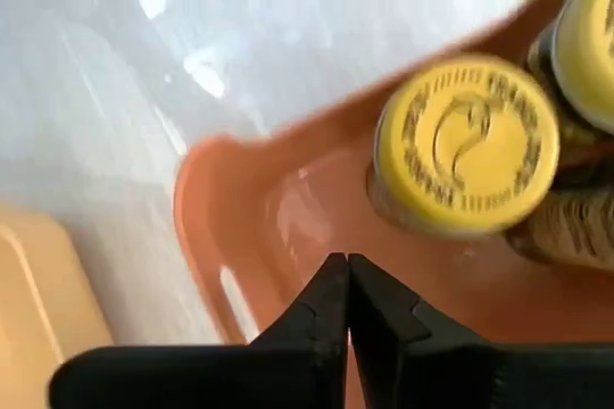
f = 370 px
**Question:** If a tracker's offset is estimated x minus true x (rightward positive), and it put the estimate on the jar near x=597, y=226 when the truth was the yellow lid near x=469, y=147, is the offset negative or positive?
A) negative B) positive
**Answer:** B) positive

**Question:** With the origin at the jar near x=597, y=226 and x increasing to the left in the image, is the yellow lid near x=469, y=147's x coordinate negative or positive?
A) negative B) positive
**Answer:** B) positive

